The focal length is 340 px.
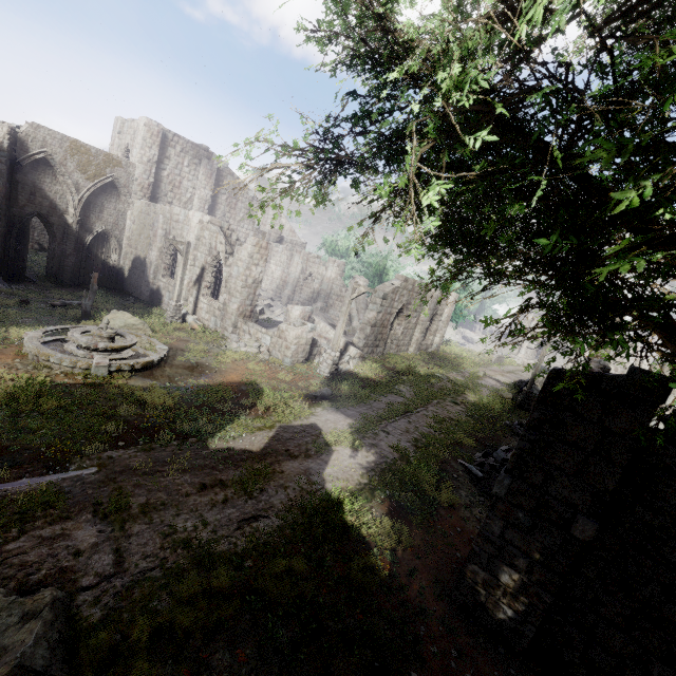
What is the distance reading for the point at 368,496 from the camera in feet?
27.6

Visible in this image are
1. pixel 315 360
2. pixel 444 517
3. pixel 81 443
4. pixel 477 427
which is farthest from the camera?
pixel 315 360

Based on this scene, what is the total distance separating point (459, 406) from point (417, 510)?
33.1ft

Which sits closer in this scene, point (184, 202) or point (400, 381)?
point (400, 381)

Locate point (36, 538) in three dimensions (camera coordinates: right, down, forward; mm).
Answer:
(-4698, 3118, 5266)

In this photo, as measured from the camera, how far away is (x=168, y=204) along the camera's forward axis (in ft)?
94.7

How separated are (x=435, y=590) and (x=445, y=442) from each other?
6.71 meters

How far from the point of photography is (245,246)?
18.4 m

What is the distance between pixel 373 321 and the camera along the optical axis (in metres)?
21.8

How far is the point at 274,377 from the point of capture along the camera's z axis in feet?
47.5

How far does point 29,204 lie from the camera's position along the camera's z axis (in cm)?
2181

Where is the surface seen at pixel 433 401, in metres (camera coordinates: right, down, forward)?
(4.83, 3.23, 17.06)

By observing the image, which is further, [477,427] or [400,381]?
[400,381]

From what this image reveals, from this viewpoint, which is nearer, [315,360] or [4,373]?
[4,373]

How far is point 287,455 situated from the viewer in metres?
9.11

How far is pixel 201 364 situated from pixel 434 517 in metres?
10.1

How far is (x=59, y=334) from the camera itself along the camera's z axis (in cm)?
1221

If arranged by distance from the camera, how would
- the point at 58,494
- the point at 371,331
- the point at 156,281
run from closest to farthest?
the point at 58,494 → the point at 371,331 → the point at 156,281

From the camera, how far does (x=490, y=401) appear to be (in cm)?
1836

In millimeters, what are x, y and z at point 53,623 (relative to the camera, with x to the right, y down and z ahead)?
(-3490, 3503, 4145)

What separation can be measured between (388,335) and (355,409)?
13.2 meters

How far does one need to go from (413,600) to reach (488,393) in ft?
58.5

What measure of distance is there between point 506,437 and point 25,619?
15.9m
